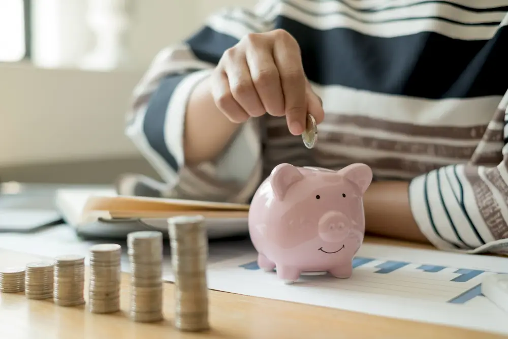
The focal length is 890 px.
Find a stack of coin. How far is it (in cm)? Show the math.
Pixel: (190, 272)
Endpoints: (187, 216), (193, 330)
Apparent size = sqrt((193 - 187)^2 + (330 - 216)^2) = 114 px
Physical size ≈ 6.8 cm
Distance = focal length * physical size / apparent size = 890 * 6.8 / 114 = 53.1 cm
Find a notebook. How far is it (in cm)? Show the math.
Pixel: (143, 213)
Endpoints: (58, 209), (247, 219)
Apparent size = sqrt((247 - 58)^2 + (219 - 209)^2) = 189 px
Physical size ≈ 15.5 cm
Distance = focal length * physical size / apparent size = 890 * 15.5 / 189 = 73.0 cm
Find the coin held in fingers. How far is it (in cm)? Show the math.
Pixel: (310, 132)
Endpoints: (309, 148), (311, 115)
Apparent size = sqrt((311 - 309)^2 + (148 - 115)^2) = 33 px
Physical size ≈ 2.5 cm
Distance = focal length * physical size / apparent size = 890 * 2.5 / 33 = 67.4 cm
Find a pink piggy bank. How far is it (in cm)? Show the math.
Pixel: (309, 219)
Endpoints: (257, 259), (371, 173)
Apparent size = sqrt((371 - 257)^2 + (259 - 173)^2) = 143 px
Physical size ≈ 10.2 cm
Distance = focal length * physical size / apparent size = 890 * 10.2 / 143 = 63.5 cm
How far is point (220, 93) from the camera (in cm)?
71.8
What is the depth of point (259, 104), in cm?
70.1
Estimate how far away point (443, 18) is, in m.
0.873
